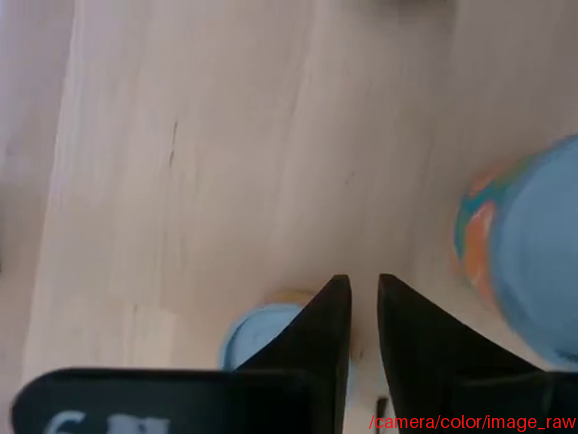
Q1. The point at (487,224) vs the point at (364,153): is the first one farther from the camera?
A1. No.

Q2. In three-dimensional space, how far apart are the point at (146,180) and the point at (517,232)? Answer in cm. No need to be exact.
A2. 20cm.

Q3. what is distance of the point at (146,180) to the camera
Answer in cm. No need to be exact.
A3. 23cm.

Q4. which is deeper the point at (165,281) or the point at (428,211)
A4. The point at (165,281).

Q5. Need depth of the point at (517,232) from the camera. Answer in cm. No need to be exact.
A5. 9cm.

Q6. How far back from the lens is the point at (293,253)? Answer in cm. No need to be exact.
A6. 21cm.

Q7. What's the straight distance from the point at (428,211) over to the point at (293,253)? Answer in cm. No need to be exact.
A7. 8cm.

